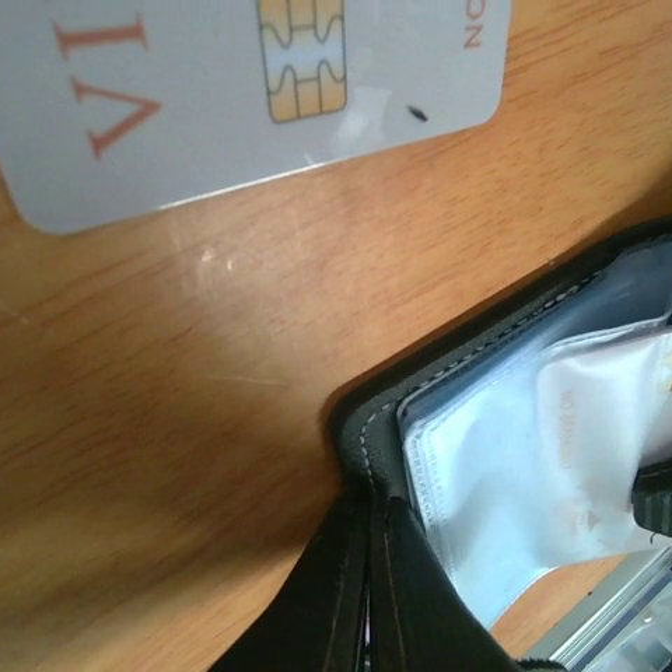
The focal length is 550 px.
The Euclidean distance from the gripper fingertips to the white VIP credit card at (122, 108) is 76mm.
